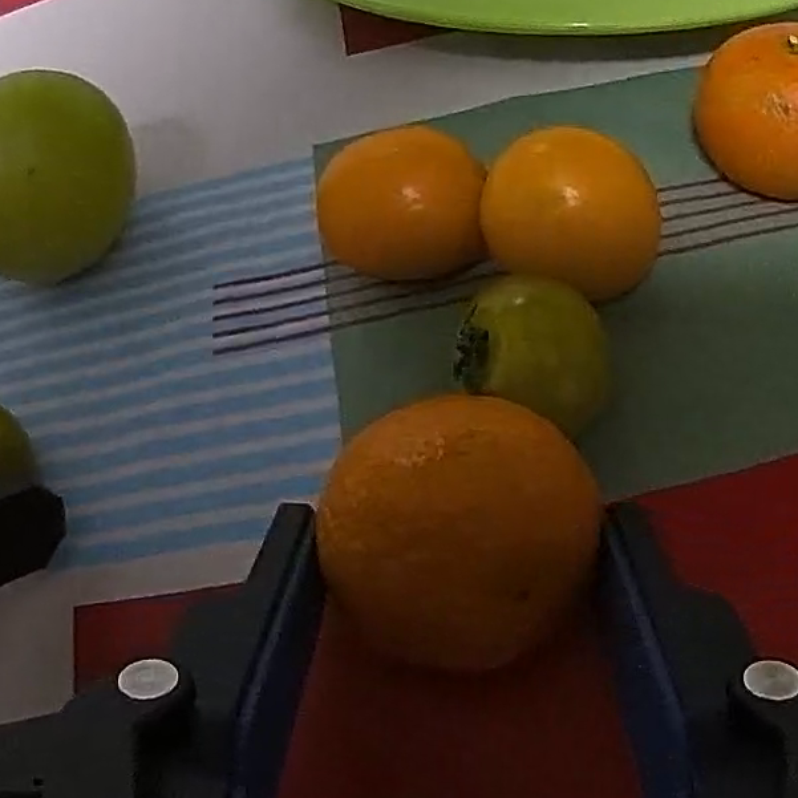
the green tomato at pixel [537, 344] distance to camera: 5.1 inches
